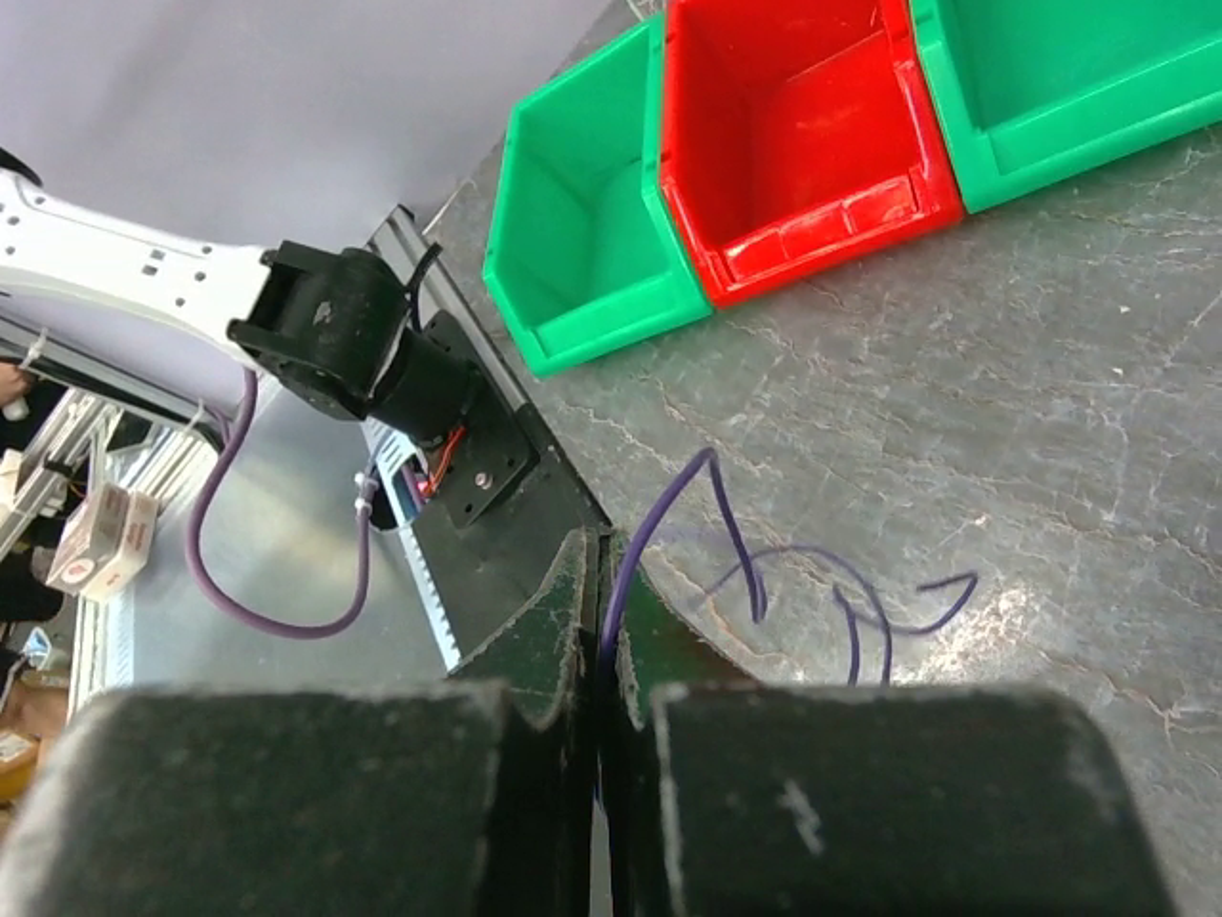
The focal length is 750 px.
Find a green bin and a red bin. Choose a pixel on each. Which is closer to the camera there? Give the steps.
Green bin: pixel (587, 268), depth ~ 48.5 cm
Red bin: pixel (804, 151), depth ~ 41.0 cm
Depths: 41.0 < 48.5
Answer: red bin
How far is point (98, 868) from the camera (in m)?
0.03
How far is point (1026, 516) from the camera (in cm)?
27.2
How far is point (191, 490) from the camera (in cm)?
76.0
